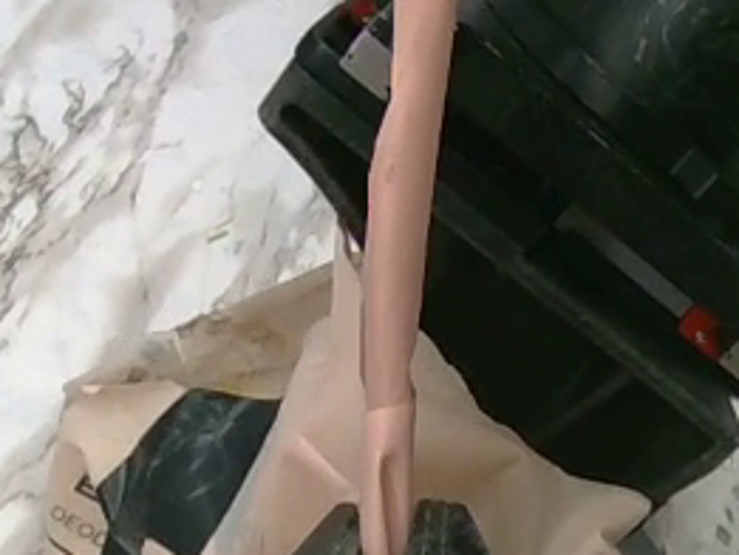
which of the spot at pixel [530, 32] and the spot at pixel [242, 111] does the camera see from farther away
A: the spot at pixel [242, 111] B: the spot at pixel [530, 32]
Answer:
A
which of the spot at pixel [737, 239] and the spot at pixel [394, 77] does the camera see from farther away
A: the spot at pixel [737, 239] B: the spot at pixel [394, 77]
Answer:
A
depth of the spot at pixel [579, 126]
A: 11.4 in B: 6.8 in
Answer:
B
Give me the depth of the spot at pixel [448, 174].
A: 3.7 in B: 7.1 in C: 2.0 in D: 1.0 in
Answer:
B
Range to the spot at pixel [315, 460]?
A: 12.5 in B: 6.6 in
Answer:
B
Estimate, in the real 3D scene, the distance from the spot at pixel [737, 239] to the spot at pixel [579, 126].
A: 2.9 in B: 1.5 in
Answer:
B
